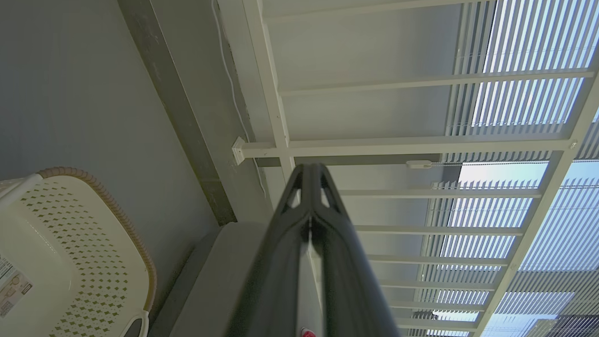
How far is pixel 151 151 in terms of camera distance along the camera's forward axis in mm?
646

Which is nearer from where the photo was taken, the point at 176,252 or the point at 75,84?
the point at 75,84

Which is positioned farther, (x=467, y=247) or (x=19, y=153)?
(x=467, y=247)

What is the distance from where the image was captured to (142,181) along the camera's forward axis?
620 mm

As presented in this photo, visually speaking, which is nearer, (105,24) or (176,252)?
(105,24)

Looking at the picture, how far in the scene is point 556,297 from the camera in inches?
56.85

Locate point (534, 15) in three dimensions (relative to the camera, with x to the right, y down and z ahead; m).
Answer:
(0.611, -0.399, 0.677)

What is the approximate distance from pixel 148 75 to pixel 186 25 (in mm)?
151

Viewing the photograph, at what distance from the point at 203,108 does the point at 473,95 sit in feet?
2.59

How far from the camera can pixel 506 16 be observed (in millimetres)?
697

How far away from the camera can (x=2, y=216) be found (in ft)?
1.19

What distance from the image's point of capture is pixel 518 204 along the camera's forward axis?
1011mm

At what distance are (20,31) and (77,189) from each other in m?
0.26

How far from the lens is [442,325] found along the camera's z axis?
1652 mm

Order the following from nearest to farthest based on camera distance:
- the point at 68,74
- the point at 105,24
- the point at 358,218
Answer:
the point at 68,74, the point at 105,24, the point at 358,218

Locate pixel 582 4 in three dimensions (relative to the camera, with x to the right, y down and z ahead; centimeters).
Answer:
(71.8, -41.5, 64.4)

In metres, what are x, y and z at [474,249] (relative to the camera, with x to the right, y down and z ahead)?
(0.762, 0.352, 1.208)

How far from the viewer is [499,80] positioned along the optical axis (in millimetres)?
763

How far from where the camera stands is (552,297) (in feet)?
4.74

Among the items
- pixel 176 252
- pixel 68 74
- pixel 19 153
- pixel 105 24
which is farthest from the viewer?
pixel 176 252

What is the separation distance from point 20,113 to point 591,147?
1.56m

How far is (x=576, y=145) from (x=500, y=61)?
309 millimetres

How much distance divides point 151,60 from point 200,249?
1.564 ft
